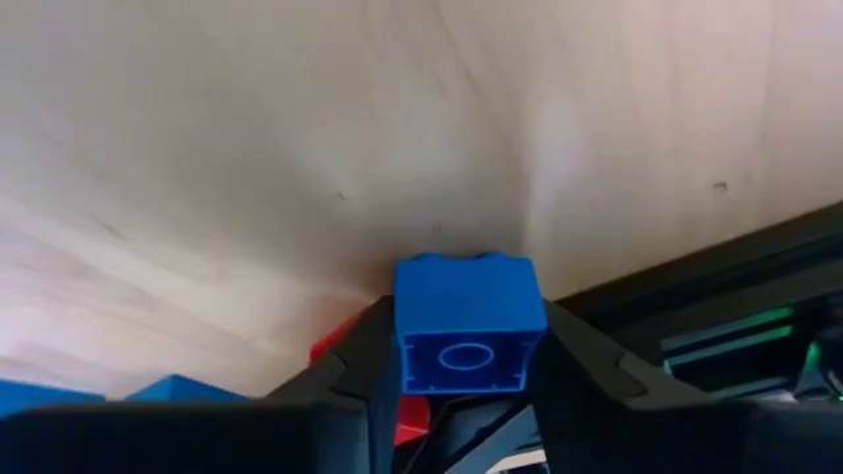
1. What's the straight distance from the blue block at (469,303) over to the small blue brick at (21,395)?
Looks like 149 millimetres.
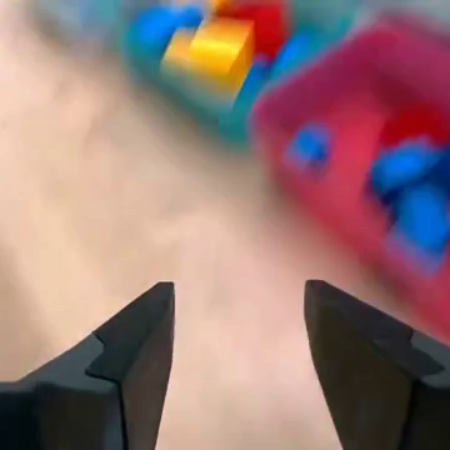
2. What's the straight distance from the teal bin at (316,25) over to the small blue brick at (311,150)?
Looks like 116 millimetres.
